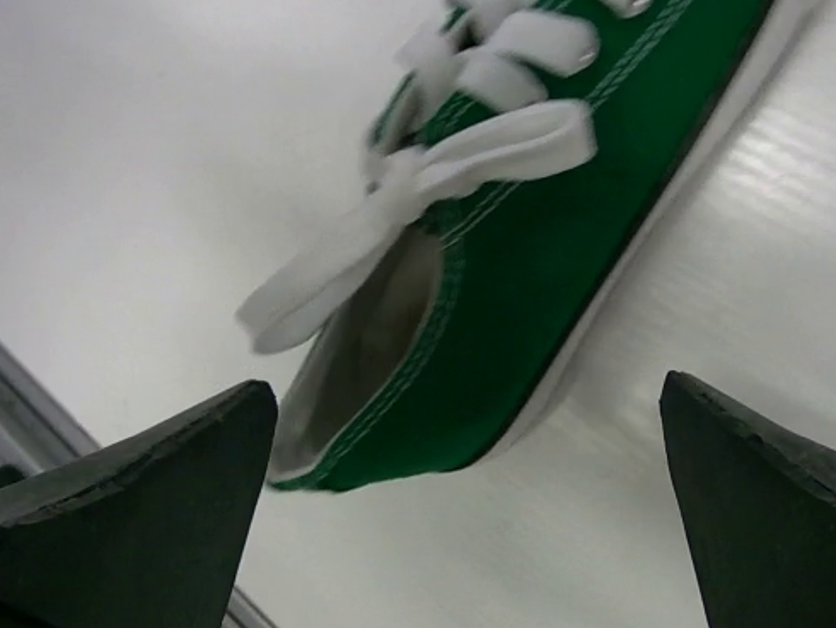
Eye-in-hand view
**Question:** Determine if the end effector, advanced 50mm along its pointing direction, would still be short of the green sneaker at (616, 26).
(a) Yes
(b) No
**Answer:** (a) Yes

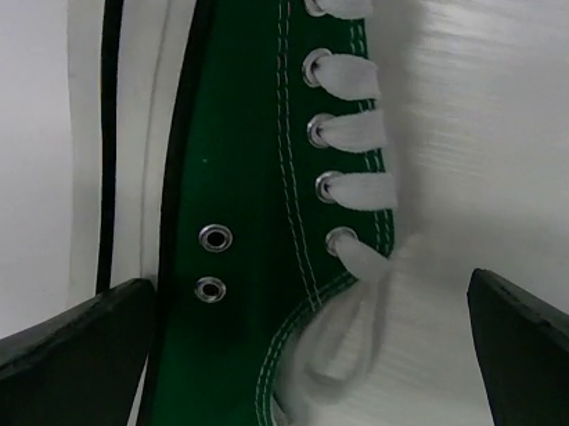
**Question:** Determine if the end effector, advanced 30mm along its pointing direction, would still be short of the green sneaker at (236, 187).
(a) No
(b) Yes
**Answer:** (a) No

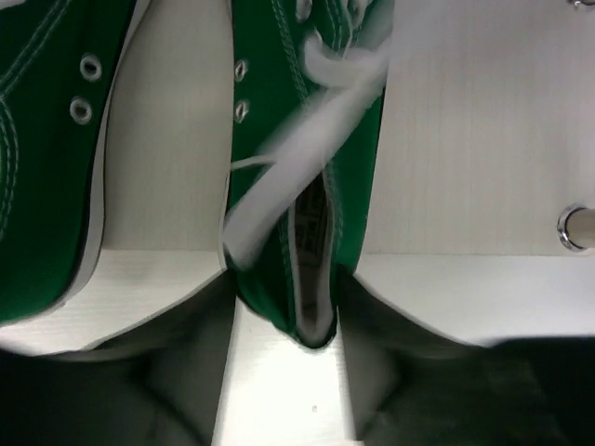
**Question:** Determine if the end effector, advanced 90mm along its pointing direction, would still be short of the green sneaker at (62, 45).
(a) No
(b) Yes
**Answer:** (a) No

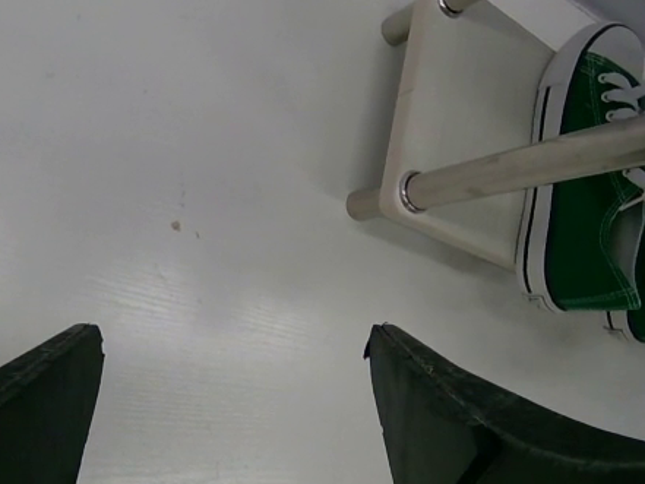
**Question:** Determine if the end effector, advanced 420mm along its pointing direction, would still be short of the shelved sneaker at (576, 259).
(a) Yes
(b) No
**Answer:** (b) No

